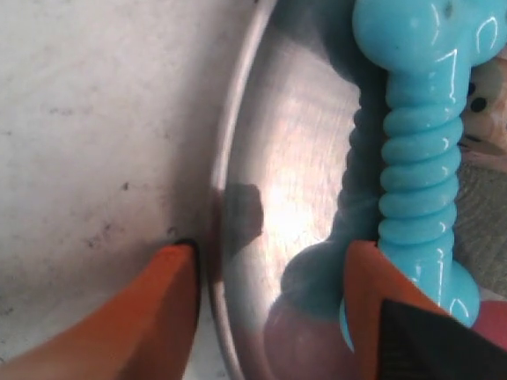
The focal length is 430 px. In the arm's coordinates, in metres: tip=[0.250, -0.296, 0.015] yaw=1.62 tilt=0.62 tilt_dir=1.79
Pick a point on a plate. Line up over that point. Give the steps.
Plate: at (288, 140)
Spot straight below the gripper: (248, 252)
Error right in the image: about 0.015 m
Error up in the image: about 0.032 m
Image right, in the arm's axes = (cos(yaw), sin(yaw)) = (cos(1.62), sin(1.62)) = (-0.049, 0.999)
Image up, in the arm's axes = (-sin(yaw), cos(yaw)) = (-0.999, -0.049)
Move = error right * image right + error up * image up = 0.015 * (-0.049, 0.999) + 0.032 * (-0.999, -0.049) = (-0.033, 0.013) m
Target = tip + move = (0.250, -0.296) + (-0.033, 0.013) = (0.217, -0.283) m
Distance to move = sqrt((-0.033)^2 + 0.013^2) = 0.035 m
Lined up before moving (within 0.02 m)? 0.035 >= 0.02, so no
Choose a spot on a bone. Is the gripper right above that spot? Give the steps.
Bone: at (417, 168)
Spot straight below the gripper: (248, 252)
Error right in the image: about 0.051 m
Error up in the image: about 0.023 m
Image right, in the arm's axes = (cos(yaw), sin(yaw)) = (cos(1.62), sin(1.62)) = (-0.049, 0.999)
Image up, in the arm's axes = (-sin(yaw), cos(yaw)) = (-0.999, -0.049)
Move = error right * image right + error up * image up = 0.051 * (-0.049, 0.999) + 0.023 * (-0.999, -0.049) = (-0.025, 0.050) m
Target = tip + move = (0.250, -0.296) + (-0.025, 0.050) = (0.225, -0.246) m
Distance to move = sqrt((-0.025)^2 + 0.050^2) = 0.056 m
Lined up (within 0.02 m)? 0.056 >= 0.02, so no
